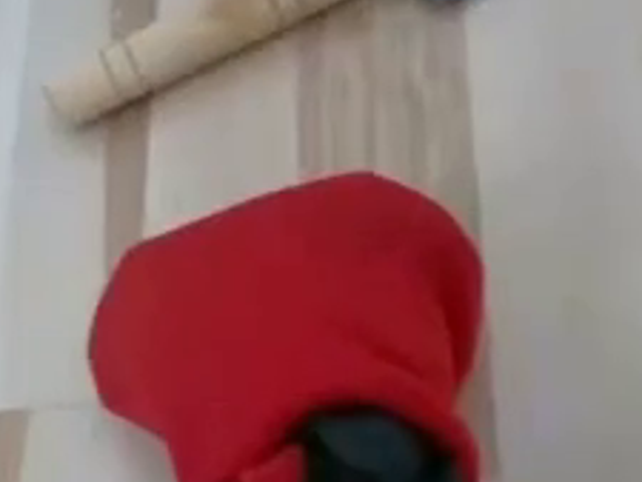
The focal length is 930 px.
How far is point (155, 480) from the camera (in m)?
0.23
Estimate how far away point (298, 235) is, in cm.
19.5
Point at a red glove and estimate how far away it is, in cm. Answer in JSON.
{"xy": [286, 312], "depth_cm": 18.7}
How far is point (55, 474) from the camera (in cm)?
23.5
